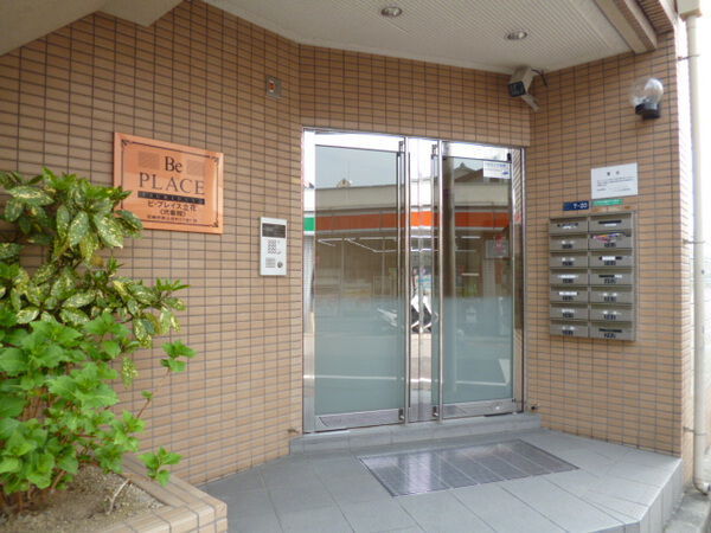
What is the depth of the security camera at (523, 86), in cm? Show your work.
Opposite edges: (531, 67), (531, 109)
Physical size ≈ 30.3 cm
Apparent size = 109 − 67 = 42 px
Focal length ≈ 490 px
Distance from the camera = focal length × physical size / apparent size = 490 × 30.3 / 42 = 353.5 cm
